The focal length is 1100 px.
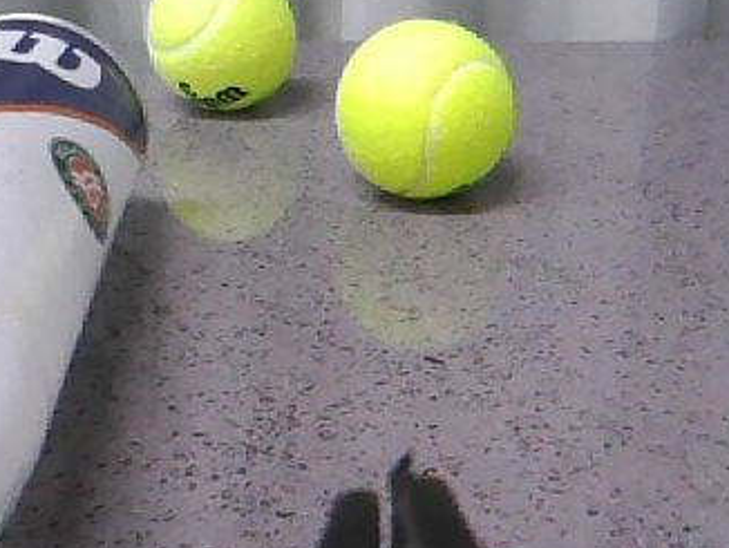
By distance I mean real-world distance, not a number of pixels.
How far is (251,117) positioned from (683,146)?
0.20m

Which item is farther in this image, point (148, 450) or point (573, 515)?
point (148, 450)

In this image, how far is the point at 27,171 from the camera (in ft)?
0.88

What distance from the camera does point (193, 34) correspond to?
0.49 metres

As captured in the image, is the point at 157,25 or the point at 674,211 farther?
the point at 157,25

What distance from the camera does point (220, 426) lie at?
284 mm

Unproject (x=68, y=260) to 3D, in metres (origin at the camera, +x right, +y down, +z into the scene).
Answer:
(-0.070, -0.003, 0.261)

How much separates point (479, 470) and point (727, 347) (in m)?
0.10

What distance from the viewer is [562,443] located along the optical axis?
27.9cm

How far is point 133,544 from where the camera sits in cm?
24.2

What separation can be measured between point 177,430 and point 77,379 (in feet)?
0.13

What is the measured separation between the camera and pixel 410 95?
390 mm

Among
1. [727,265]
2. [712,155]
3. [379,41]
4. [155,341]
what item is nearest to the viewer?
[155,341]

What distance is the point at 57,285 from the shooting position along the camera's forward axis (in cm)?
25.1

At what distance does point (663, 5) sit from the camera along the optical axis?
637mm

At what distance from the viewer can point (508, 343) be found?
1.068 feet

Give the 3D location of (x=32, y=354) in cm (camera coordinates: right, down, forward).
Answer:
(-6.8, 1.6, 22.7)

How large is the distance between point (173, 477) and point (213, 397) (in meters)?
0.04

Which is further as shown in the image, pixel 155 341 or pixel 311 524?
pixel 155 341

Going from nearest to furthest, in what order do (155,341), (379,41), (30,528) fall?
(30,528), (155,341), (379,41)

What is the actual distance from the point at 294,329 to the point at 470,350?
0.05 m

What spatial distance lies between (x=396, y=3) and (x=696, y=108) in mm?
188

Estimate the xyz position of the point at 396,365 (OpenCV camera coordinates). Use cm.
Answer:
(0.9, 2.6, 31.3)
